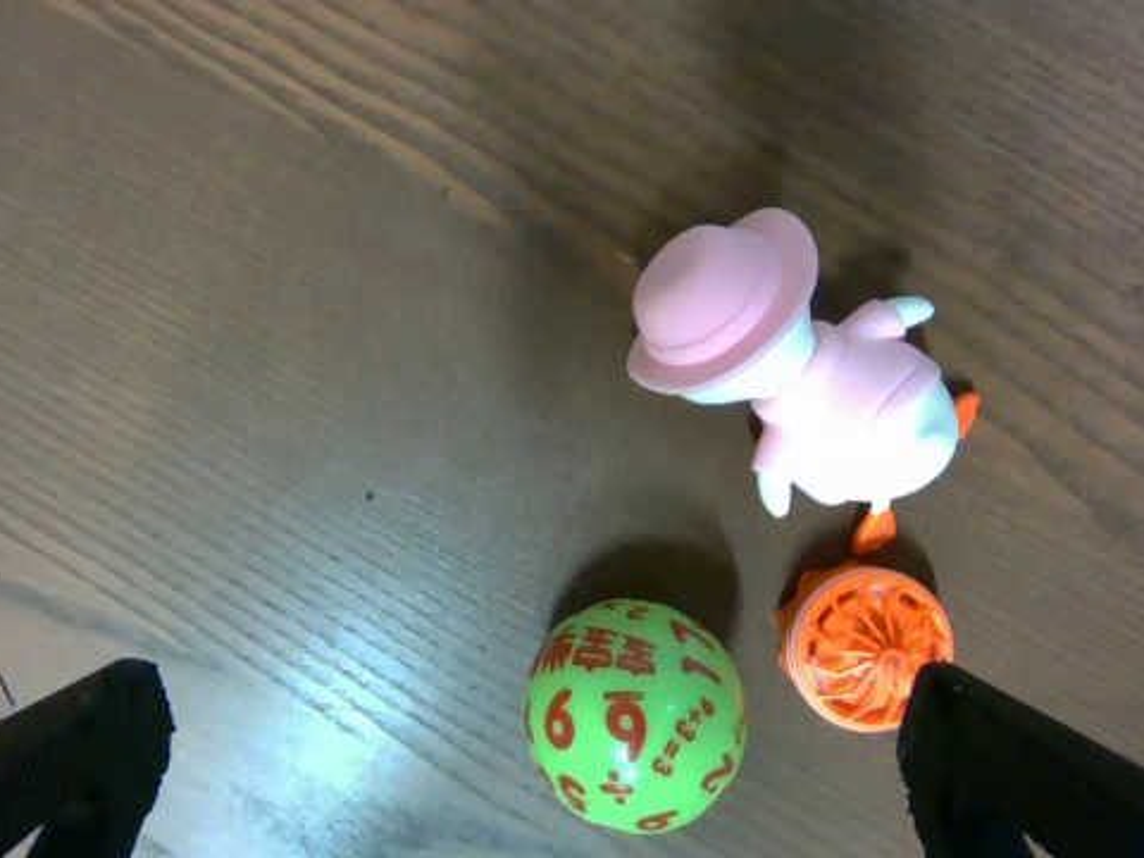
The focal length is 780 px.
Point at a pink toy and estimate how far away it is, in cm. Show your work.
Pixel: (866, 425)
Opposite edges: (660, 254), (934, 475)
Span in pixels = sqrt((934 - 660)^2 + (475 - 254)^2) = 352 px
Physical span: about 10.3 cm
Depth = focal length * physical span / span in pixels = 780 * 10.3 / 352 = 22.8 cm
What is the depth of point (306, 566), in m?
0.270
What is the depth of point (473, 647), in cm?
26.9
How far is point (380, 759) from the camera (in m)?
0.270
